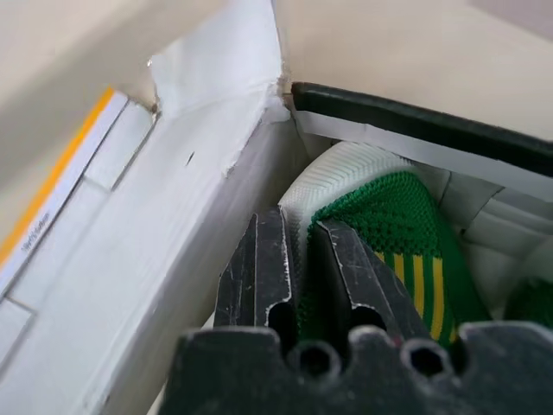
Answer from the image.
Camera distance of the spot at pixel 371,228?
10.1 cm.

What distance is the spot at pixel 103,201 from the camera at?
15.2 cm.

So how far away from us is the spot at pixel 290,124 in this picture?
11.3 cm.

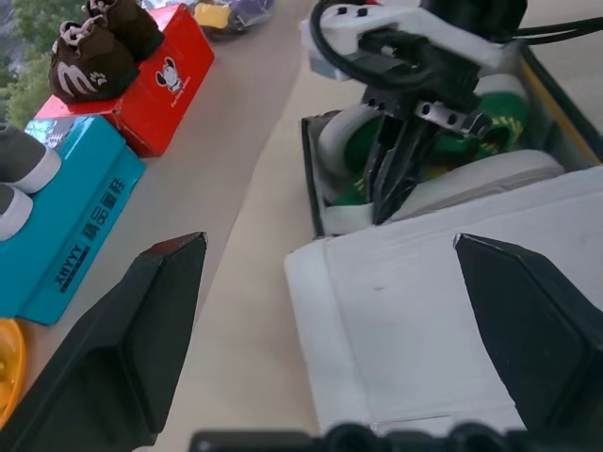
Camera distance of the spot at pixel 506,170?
21.7 cm.

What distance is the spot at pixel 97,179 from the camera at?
37.3 cm.

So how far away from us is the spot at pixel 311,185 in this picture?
27.7 cm.

